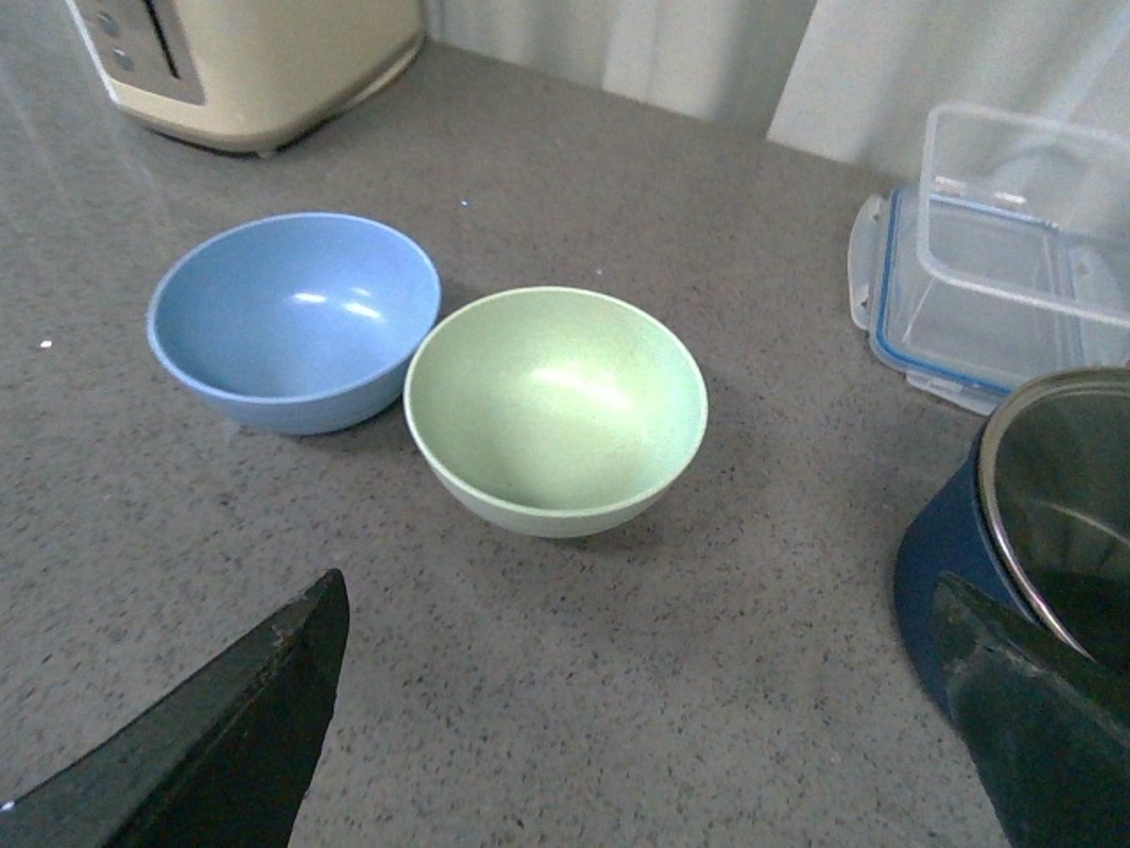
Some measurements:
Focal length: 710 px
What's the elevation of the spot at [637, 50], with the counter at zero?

It's 4.2 cm up.

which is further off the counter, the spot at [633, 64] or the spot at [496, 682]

It's the spot at [633, 64].

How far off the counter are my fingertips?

The drop is 19.6 cm.

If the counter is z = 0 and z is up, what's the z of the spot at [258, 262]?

Its height is 4.1 cm.

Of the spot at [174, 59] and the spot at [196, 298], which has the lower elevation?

The spot at [196, 298] is lower.

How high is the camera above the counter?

It's 28.7 cm up.

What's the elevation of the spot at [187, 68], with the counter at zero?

It's 6.7 cm up.

